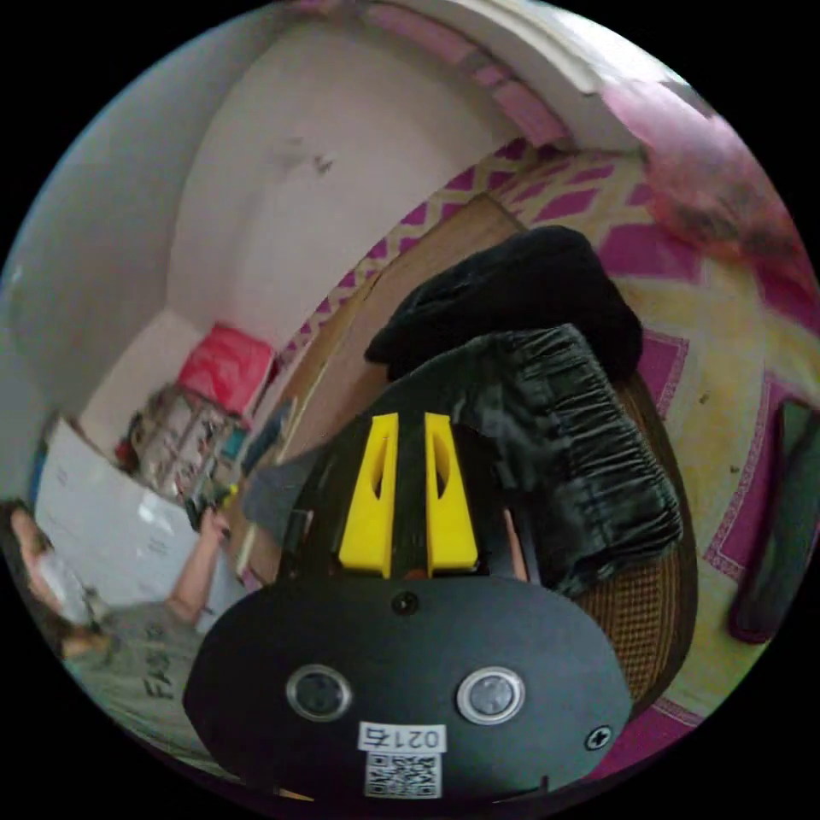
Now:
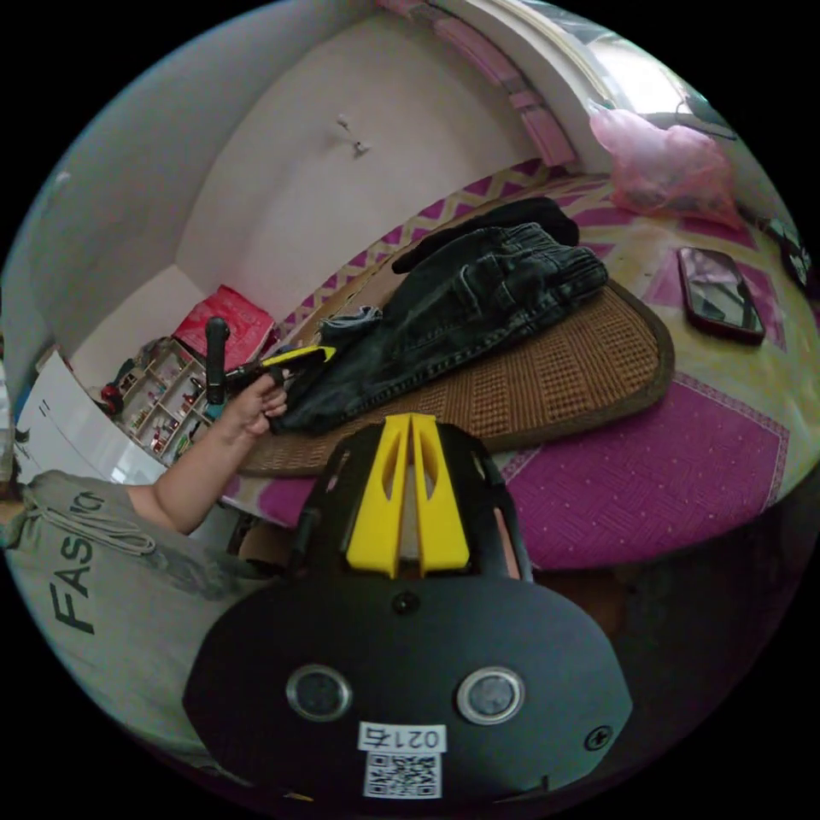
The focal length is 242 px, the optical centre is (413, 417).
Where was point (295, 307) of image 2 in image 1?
[292, 335]
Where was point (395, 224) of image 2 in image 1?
[378, 237]
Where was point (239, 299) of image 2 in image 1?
[236, 335]
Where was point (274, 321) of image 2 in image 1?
[275, 351]
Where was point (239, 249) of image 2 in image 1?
[225, 286]
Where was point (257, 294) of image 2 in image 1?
[252, 327]
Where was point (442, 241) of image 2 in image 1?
[426, 322]
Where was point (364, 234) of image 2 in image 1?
[348, 254]
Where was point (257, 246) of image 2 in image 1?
[242, 280]
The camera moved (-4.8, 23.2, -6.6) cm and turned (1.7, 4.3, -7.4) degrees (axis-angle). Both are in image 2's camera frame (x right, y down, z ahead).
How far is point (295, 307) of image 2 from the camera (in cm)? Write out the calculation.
Same point in image 1: (292, 335)
Lens distortion: too large to triangulate
Estimated depth ≈ 243.9 cm
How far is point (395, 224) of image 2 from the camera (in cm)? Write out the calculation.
Same point in image 1: (378, 237)
Lens distortion: too large to triangulate
Estimated depth ≈ 160.4 cm
